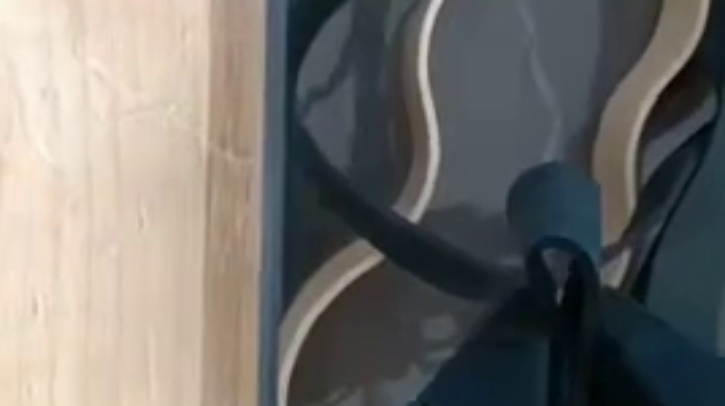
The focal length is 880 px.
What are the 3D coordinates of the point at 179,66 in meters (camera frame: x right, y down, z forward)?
(-0.031, -0.024, 0.157)

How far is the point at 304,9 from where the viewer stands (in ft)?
0.520

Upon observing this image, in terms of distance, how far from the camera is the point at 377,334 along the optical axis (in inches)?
6.53

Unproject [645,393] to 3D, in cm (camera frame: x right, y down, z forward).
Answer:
(2.5, 1.7, 7.6)

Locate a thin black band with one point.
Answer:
(315,98)

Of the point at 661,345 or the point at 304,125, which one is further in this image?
the point at 304,125

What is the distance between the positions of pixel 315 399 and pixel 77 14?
0.079m

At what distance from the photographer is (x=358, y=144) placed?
162mm

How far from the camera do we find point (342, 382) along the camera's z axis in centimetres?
16.5

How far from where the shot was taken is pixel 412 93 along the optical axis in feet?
0.512

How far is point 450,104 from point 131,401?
0.253ft

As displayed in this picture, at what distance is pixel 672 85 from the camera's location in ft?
0.528

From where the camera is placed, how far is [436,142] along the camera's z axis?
0.152m

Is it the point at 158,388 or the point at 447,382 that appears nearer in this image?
the point at 447,382

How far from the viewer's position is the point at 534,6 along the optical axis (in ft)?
0.545

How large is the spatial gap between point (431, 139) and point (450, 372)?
0.077 metres
